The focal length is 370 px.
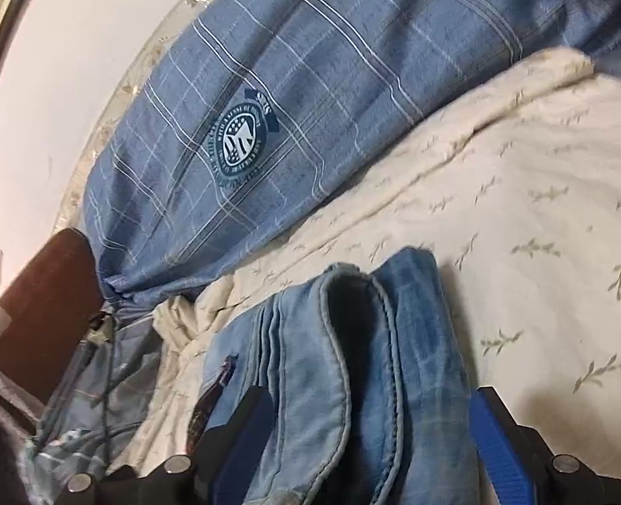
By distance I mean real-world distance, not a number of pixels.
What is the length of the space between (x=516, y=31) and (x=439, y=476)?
45.3 cm

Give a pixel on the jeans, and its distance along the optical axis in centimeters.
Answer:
[379, 386], 18.1 centimeters

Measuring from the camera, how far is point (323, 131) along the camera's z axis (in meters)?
0.503

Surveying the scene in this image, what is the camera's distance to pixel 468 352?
0.559ft

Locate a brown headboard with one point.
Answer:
(47,303)

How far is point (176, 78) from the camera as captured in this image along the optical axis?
0.583m

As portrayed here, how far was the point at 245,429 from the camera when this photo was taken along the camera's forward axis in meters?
0.089

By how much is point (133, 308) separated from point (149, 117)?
1.331ft

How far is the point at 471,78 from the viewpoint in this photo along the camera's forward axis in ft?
1.189

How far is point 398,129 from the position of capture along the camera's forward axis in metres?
0.415

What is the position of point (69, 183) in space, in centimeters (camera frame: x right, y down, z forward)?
(-85.6, -26.1, 106.4)

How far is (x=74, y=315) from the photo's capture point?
990 mm

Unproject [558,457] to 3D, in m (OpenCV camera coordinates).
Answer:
(0.057, 0.048, 0.061)

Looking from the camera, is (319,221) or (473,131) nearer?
(473,131)

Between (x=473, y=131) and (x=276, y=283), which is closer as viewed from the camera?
(x=473, y=131)

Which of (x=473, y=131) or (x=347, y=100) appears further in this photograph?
(x=347, y=100)

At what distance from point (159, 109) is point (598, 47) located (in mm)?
709

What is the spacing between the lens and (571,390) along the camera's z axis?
0.369ft

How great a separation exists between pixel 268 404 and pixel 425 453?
0.266ft
